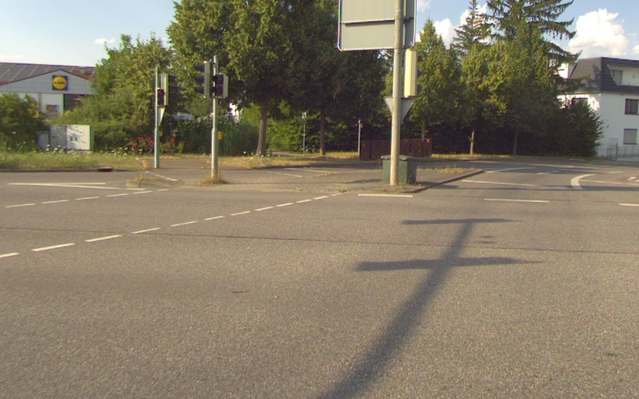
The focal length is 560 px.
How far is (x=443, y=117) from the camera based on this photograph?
34.6 m

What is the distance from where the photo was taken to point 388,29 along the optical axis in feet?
47.2

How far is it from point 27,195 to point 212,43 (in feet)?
36.5

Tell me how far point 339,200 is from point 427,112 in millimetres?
23467

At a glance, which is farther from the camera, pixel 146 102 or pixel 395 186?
pixel 146 102

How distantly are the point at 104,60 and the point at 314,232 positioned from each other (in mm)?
36851

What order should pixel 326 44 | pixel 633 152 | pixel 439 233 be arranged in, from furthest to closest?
pixel 633 152 → pixel 326 44 → pixel 439 233

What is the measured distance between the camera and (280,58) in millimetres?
21605

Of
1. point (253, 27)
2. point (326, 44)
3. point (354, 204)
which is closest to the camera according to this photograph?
point (354, 204)

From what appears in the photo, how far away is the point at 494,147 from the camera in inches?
1710

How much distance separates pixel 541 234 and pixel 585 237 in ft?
1.95

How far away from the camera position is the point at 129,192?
12.7 meters

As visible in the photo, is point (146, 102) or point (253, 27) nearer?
point (253, 27)

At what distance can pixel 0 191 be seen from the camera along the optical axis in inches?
488

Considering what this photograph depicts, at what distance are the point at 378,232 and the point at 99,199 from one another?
20.1 ft

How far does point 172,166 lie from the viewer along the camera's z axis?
67.2 ft

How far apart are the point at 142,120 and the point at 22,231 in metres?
20.8

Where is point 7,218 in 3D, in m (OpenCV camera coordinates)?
(-4.87, 0.28, 9.01)

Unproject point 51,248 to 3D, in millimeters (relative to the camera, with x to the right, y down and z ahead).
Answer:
(-3197, 546, 6898)

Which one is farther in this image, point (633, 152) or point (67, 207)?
point (633, 152)

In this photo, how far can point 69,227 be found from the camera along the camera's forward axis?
8.37m

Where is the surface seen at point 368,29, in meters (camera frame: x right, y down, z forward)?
(1.30, -4.40, 14.70)

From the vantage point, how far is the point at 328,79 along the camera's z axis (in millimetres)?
23920
